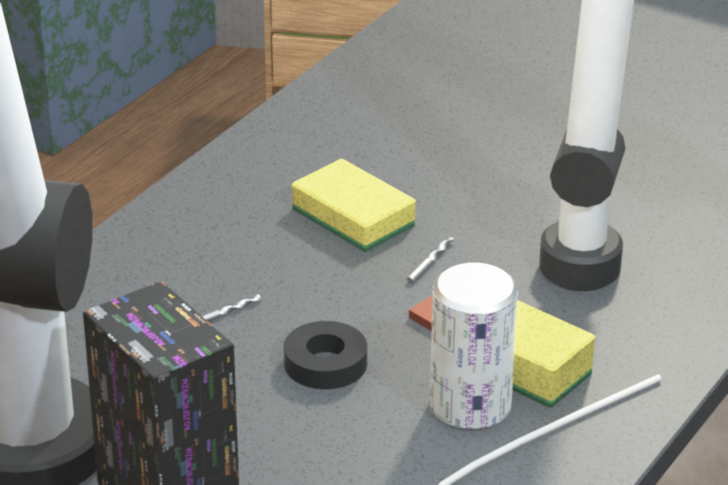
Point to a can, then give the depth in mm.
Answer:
[472,345], 1609 mm

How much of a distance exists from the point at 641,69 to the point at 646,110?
84 millimetres

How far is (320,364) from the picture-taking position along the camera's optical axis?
170.1 cm

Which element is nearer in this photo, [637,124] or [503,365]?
[503,365]

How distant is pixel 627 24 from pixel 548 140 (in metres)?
0.348

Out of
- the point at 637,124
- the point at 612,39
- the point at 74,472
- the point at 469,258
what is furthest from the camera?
the point at 637,124

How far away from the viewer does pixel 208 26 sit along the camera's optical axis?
4073 mm

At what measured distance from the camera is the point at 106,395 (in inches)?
60.19

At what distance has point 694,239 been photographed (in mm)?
1890

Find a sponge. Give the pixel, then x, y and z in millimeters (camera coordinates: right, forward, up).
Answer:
(353, 204), at (-9, 1880, 34)

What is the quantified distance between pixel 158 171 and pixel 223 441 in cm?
223.9

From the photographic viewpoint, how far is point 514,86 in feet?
6.950

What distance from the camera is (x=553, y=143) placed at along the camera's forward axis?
2026 millimetres

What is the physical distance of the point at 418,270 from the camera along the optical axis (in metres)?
1.833

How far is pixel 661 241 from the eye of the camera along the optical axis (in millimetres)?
1886

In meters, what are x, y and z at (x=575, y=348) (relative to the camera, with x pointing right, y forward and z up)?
(0.171, 1.684, -0.086)

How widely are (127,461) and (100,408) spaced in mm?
44

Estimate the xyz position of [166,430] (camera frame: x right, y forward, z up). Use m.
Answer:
(-0.140, 1.480, -0.133)
